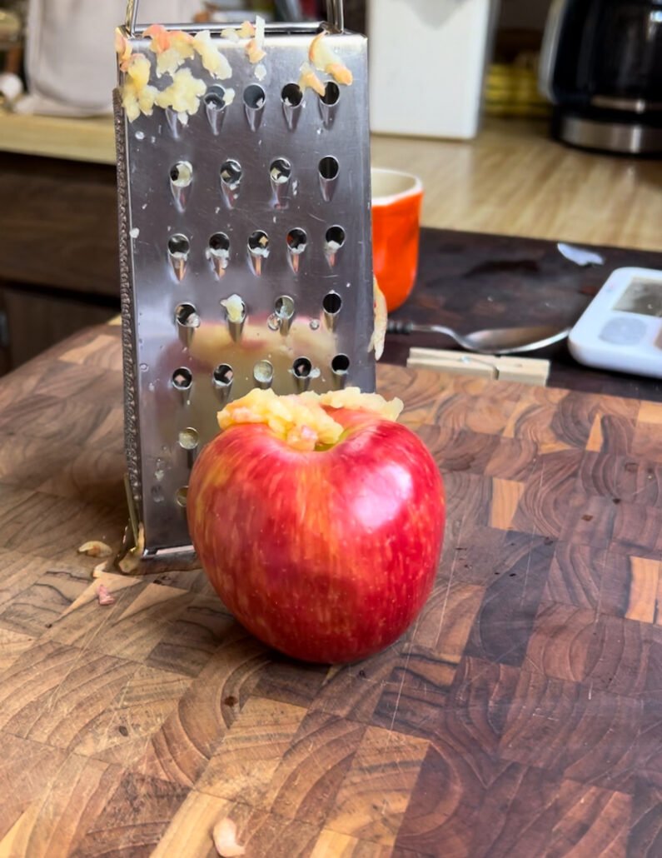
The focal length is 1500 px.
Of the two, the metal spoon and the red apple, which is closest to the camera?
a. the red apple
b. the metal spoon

a. the red apple

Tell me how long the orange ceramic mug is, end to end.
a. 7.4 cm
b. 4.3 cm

a. 7.4 cm

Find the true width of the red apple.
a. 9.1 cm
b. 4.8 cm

a. 9.1 cm

